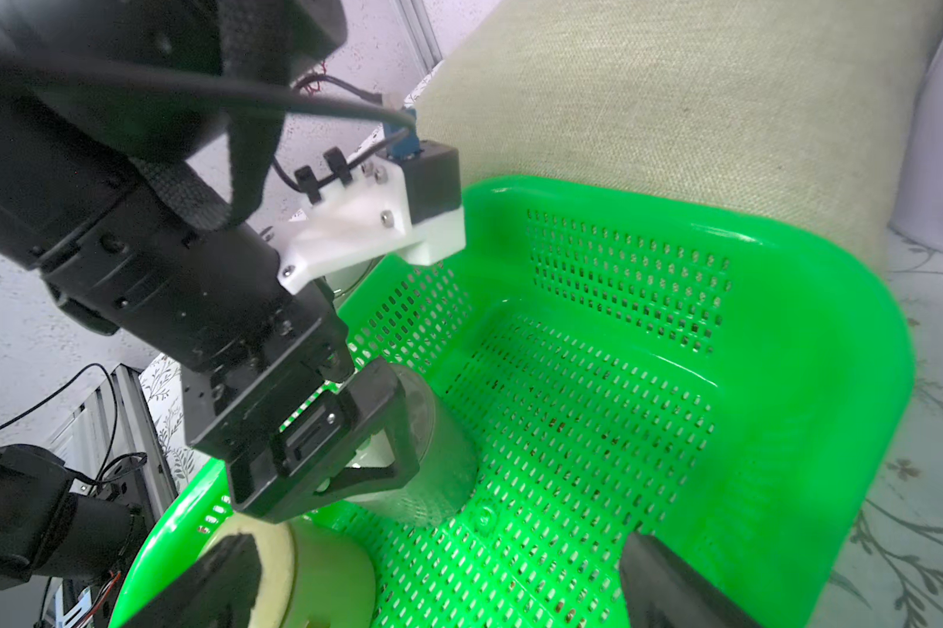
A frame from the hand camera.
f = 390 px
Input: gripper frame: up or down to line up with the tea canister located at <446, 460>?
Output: down
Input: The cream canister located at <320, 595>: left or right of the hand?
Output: left
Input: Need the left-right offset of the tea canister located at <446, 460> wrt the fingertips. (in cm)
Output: right 0.3 centimetres
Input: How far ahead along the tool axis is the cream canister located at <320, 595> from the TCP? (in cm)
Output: 7.3 centimetres
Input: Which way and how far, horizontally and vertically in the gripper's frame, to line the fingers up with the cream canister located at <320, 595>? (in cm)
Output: left 6.7 centimetres; down 13.1 centimetres
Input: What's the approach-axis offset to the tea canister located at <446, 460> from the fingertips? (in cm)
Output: 12.0 centimetres
